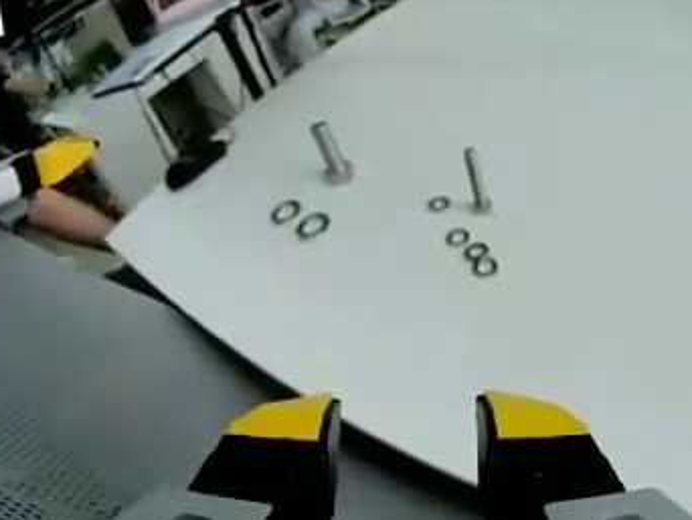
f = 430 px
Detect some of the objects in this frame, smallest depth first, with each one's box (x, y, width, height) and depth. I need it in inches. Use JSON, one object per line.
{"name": "metal bolt", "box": [463, 148, 29, 66], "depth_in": 13.8}
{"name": "metal bolt", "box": [312, 121, 42, 63], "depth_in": 17.8}
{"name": "white desk", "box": [42, 4, 231, 202], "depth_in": 84.3}

